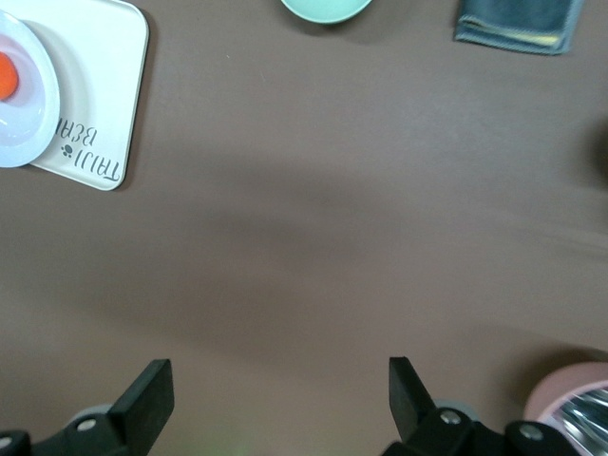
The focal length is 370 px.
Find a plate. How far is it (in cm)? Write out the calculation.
Position in the image: (28, 108)
Opposite edges: (29, 28), (29, 161)
Size in pixels = 161 − 28 = 133 px
Physical size ≈ 19.5 cm
Depth = focal length × physical size / size in pixels = 370 × 19.5 / 133 = 54.2 cm
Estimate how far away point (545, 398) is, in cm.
43.9
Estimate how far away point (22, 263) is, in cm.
63.5
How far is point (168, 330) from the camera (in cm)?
60.6
